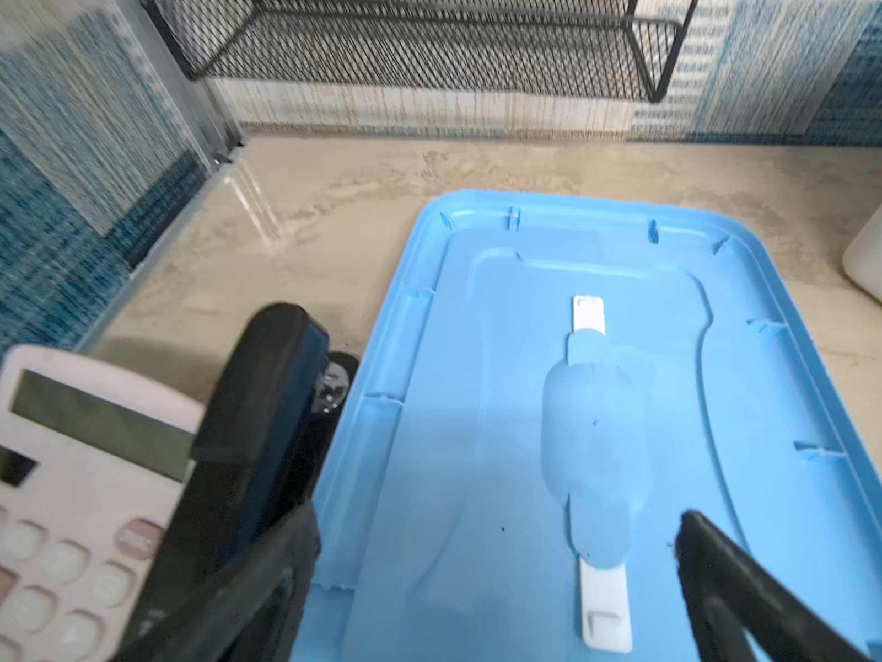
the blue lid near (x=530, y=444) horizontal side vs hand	right
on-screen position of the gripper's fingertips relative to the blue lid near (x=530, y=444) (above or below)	below
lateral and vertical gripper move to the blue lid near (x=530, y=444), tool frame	18 mm right / 47 mm down
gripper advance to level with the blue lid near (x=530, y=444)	77 mm
